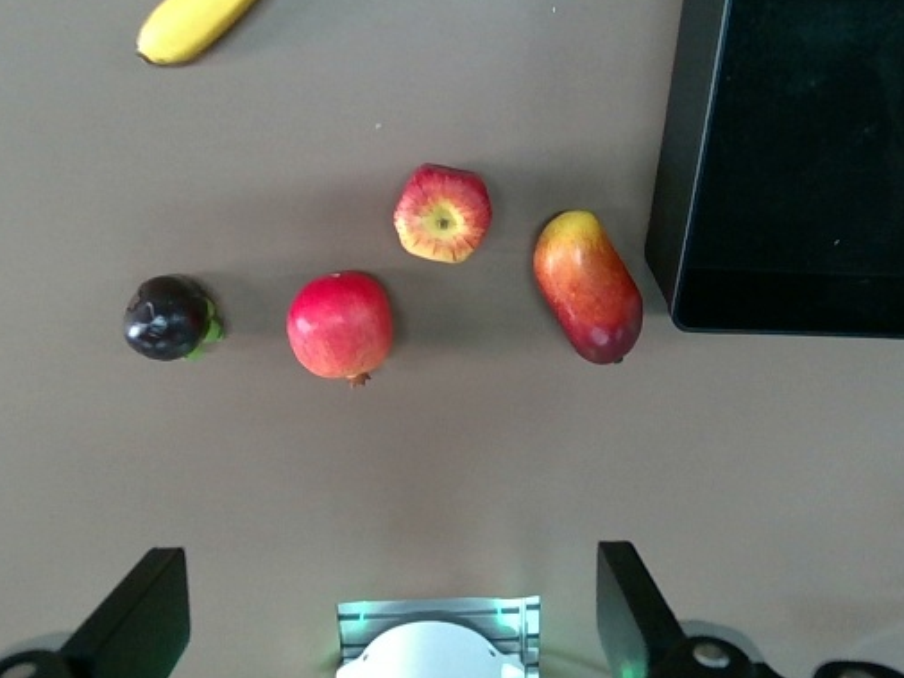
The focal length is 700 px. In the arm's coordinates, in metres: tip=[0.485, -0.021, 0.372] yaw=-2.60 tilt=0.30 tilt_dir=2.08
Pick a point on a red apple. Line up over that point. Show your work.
Red apple: pixel (444, 201)
Where the gripper would land: (427, 208)
Error right in the image ≈ 0.012 m
Error up in the image ≈ 0.004 m
Image right, in the arm's axes = (cos(yaw), sin(yaw)) = (cos(-2.60), sin(-2.60)) = (-0.857, -0.516)
Image up, in the arm's axes = (-sin(yaw), cos(yaw)) = (0.516, -0.857)
Move = error right · image right + error up · image up = 0.012 · (-0.857, -0.516) + 0.004 · (0.516, -0.857) = (-0.008, -0.010) m
Target = tip + move = (0.485, -0.021) + (-0.008, -0.010) = (0.477, -0.031) m
Distance to move = √((-0.008)² + (-0.010)²) = 0.013 m
Lined up before the move (within 0.02 m)? 0.013 < 0.02, so yes
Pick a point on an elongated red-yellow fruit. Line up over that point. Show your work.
Elongated red-yellow fruit: pixel (584, 279)
Where the gripper would land: (427, 208)
Error right in the image ≈ 0.109 m
Error up in the image ≈ -0.056 m
Image right, in the arm's axes = (cos(yaw), sin(yaw)) = (cos(-2.60), sin(-2.60)) = (-0.857, -0.516)
Image up, in the arm's axes = (-sin(yaw), cos(yaw)) = (0.516, -0.857)
Move = error right · image right + error up · image up = 0.109 · (-0.857, -0.516) + (-0.056) · (0.516, -0.857) = (-0.122, -0.008) m
Target = tip + move = (0.485, -0.021) + (-0.122, -0.008) = (0.363, -0.029) m
Distance to move = √((-0.122)² + (-0.008)²) = 0.122 m
Lined up before the move (within 0.02 m)? 0.122 ≥ 0.02, so no
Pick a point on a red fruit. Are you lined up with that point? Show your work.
Red fruit: pixel (341, 312)
Where the gripper would land: (427, 208)
Error right in the image ≈ -0.062 m
Error up in the image ≈ -0.072 m
Image right, in the arm's axes = (cos(yaw), sin(yaw)) = (cos(-2.60), sin(-2.60)) = (-0.857, -0.516)
Image up, in the arm's axes = (-sin(yaw), cos(yaw)) = (0.516, -0.857)
Move = error right · image right + error up · image up = -0.062 · (-0.857, -0.516) + (-0.072) · (0.516, -0.857) = (0.016, 0.094) m
Target = tip + move = (0.485, -0.021) + (0.016, 0.094) = (0.501, 0.073) m
Distance to move = √(0.016² + 0.094²) = 0.095 m
Lined up (within 0.02 m)? 0.095 ≥ 0.02, so no
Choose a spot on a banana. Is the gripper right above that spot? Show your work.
Banana: pixel (206, 4)
Where the gripper would land: (427, 208)
Error right in the image ≈ -0.135 m
Error up in the image ≈ 0.129 m
Image right, in the arm's axes = (cos(yaw), sin(yaw)) = (cos(-2.60), sin(-2.60)) = (-0.857, -0.516)
Image up, in the arm's axes = (-sin(yaw), cos(yaw)) = (0.516, -0.857)
Move = error right · image right + error up · image up = -0.135 · (-0.857, -0.516) + 0.129 · (0.516, -0.857) = (0.182, -0.041) m
Target = tip + move = (0.485, -0.021) + (0.182, -0.041) = (0.667, -0.062) m
Distance to move = √(0.182² + (-0.041)²) = 0.187 m
Lined up (within 0.02 m)? 0.187 ≥ 0.02, so no
